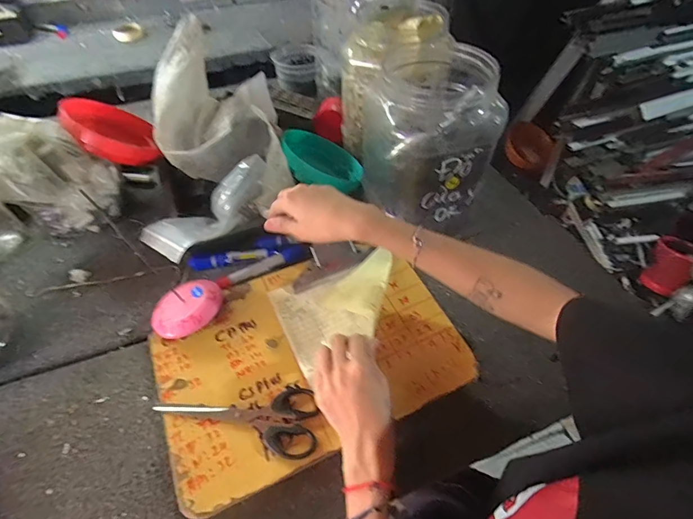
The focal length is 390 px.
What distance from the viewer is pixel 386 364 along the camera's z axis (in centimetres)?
44.8

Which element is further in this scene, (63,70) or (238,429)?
(63,70)

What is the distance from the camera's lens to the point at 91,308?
500 millimetres

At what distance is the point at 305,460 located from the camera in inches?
15.10

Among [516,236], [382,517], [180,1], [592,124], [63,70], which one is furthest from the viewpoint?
[592,124]

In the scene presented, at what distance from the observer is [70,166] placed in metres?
0.53

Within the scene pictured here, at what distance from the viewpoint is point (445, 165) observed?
0.46 meters

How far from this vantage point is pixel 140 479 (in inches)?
14.92

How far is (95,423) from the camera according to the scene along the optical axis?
410mm

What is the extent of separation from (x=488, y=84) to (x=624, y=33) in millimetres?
1194

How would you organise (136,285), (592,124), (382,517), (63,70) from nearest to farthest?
(382,517) → (136,285) → (63,70) → (592,124)

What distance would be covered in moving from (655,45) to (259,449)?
166.3cm

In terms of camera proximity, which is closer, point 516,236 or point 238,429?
point 238,429

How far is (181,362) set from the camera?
0.45 m

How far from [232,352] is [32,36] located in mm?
1401

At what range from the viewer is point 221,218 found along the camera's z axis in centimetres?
47.0

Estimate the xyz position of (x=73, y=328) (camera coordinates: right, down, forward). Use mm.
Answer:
(-338, 85, 481)

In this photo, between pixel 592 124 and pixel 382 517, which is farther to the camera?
pixel 592 124

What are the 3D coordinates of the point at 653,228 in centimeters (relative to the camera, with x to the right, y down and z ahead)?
(118.9, -11.9, 150.3)

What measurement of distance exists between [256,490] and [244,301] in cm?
21.6

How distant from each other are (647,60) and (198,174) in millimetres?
1422

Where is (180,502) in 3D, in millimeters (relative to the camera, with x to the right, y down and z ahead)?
(-154, 226, 360)

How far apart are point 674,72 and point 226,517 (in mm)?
1675
